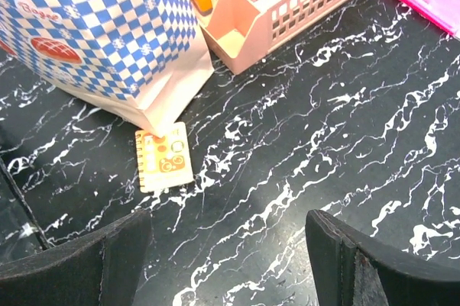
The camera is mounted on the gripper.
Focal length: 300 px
### How far ahead of your fingertips is the bag located at (99, 41), counting only the way the gripper faces in centimetres? Format: JSON
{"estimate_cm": 22}

### How far laterally do the gripper fingers have to travel to be aligned with the bag located at (99, 41) in centimetres? Format: JSON Positive means right.
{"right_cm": -13}

